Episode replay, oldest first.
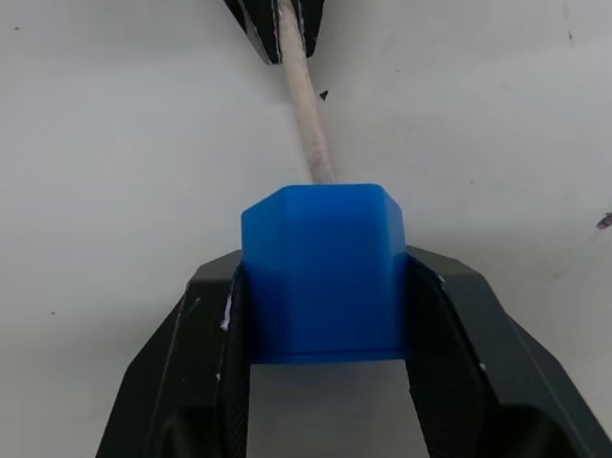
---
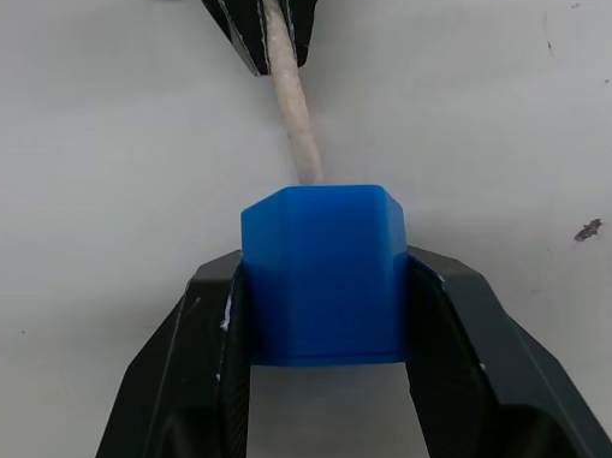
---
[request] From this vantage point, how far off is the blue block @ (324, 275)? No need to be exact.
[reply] 0.08 m.
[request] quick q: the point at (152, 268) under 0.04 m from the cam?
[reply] no
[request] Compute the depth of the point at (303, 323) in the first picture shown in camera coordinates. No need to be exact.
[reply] 0.08 m from the camera.
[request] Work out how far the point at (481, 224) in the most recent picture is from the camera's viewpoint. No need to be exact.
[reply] 0.11 m from the camera.
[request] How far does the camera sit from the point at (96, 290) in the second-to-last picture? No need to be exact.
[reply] Looks like 0.10 m.
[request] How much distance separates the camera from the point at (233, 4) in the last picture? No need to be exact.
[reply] Close to 0.09 m.
